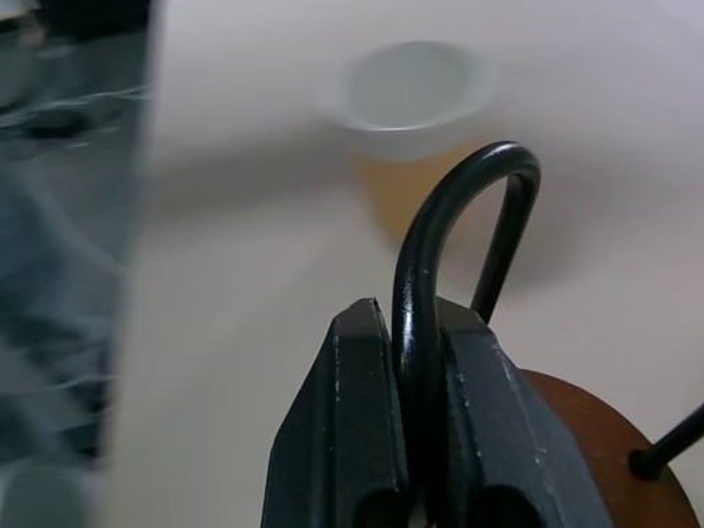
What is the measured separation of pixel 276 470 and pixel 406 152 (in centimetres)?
19.2

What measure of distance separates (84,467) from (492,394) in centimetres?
42.0

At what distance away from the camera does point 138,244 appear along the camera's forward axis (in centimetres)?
33.6

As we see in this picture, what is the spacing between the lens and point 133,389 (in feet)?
0.89

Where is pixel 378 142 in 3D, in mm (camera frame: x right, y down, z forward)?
(12, -52, 237)

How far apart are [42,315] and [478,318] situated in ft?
3.22

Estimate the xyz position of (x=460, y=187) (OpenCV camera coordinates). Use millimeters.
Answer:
(17, -12, 84)

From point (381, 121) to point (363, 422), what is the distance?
220 millimetres

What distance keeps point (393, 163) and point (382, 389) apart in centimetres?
18.7

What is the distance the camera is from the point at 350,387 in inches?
2.64

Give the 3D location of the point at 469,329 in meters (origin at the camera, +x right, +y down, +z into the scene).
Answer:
(0.016, 0.009, 0.077)

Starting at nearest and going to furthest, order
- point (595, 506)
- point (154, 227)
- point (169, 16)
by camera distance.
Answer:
point (595, 506) < point (154, 227) < point (169, 16)

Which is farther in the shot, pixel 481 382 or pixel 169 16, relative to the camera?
pixel 169 16

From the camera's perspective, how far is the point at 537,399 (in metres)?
0.07

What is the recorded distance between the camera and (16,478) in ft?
1.20

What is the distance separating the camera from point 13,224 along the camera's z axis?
0.83 metres

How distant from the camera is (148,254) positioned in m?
0.33

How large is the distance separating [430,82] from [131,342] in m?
0.20

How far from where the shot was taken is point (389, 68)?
0.27m

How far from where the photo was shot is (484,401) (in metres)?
0.07

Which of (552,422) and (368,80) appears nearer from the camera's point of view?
(552,422)

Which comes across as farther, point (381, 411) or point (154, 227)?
point (154, 227)

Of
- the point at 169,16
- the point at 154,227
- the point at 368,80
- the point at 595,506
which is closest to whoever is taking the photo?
the point at 595,506
